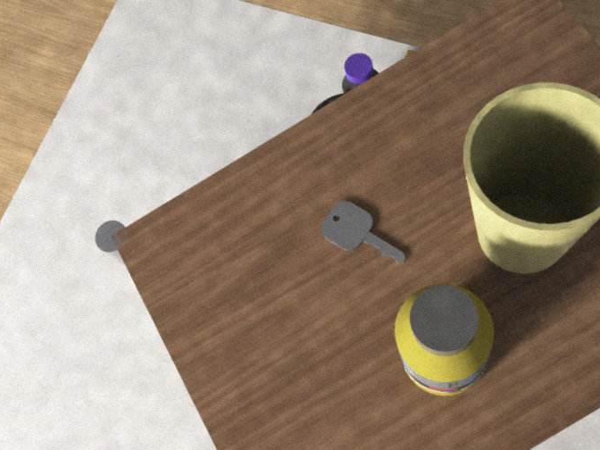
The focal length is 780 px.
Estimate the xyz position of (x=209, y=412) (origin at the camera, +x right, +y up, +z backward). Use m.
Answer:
(-0.053, -0.109, -0.452)

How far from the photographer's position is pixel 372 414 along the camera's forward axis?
0.436 m

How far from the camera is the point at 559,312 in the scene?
437 mm

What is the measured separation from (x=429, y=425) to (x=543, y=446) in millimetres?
431

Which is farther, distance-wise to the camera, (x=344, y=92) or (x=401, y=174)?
(x=344, y=92)

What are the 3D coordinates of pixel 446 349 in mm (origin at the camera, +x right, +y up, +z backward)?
(65, -55, -346)

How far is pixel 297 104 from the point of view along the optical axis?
0.978 meters

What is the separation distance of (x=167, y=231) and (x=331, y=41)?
1.879 feet

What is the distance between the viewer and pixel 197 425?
87.1cm

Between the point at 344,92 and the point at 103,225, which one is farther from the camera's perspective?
the point at 344,92

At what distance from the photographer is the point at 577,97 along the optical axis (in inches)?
14.15

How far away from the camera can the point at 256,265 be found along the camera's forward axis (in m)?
0.476

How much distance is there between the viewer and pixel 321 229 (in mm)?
473

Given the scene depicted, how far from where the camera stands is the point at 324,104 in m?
0.844

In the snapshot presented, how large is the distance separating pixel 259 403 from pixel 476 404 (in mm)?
121

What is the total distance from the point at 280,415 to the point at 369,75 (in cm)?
47.6

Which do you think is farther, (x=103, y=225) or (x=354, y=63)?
(x=354, y=63)
